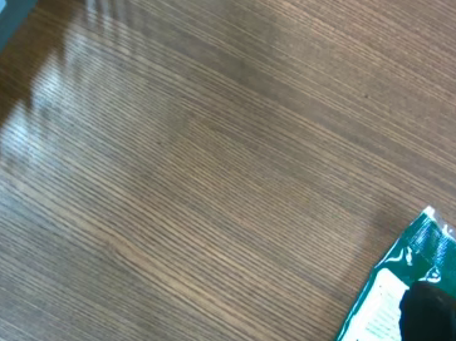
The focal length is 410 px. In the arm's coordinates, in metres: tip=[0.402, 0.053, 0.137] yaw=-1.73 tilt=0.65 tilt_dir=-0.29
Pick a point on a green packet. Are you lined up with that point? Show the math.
Green packet: at (387, 312)
Spot straight below the gripper: (162, 266)
Offset right in the image ≈ 0.133 m
Offset up in the image ≈ -0.025 m
Image right, in the arm's axes = (cos(yaw), sin(yaw)) = (cos(-1.73), sin(-1.73)) = (-0.159, -0.987)
Image up, in the arm's axes = (-sin(yaw), cos(yaw)) = (0.987, -0.159)
Move = offset right × image right + offset up × image up = 0.133 × (-0.159, -0.987) + (-0.025) × (0.987, -0.159) = (-0.046, -0.127) m
Target = tip + move = (0.402, 0.053) + (-0.046, -0.127) = (0.356, -0.074) m
Length of the move = √((-0.046)² + (-0.127)²) = 0.135 m
Lined up (within 0.02 m)? 0.135 ≥ 0.02, so no
